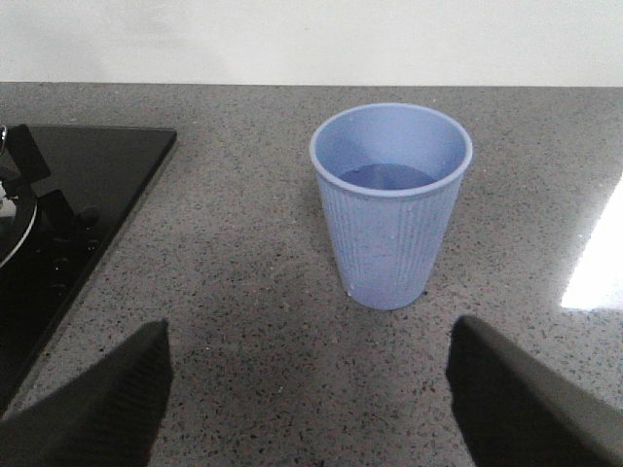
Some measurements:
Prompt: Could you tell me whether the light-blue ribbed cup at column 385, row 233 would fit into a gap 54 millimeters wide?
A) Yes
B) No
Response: B)

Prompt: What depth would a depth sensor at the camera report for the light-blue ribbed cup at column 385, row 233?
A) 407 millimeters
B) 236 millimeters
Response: B)

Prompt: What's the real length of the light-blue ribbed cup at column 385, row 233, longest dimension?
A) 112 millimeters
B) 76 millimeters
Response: A)

